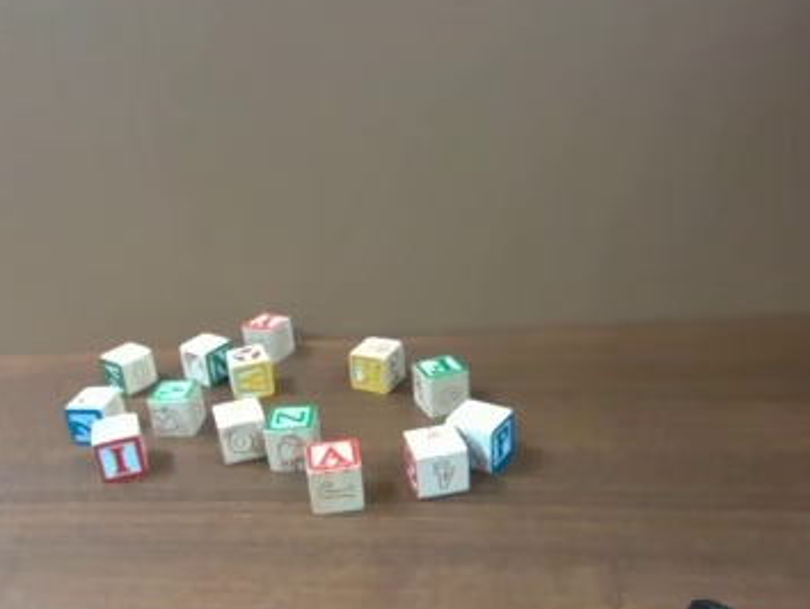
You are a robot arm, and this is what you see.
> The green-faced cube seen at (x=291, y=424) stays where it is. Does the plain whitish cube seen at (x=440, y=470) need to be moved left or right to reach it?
left
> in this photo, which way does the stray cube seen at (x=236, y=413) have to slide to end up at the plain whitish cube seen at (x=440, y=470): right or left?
right
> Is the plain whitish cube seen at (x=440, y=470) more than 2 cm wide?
yes
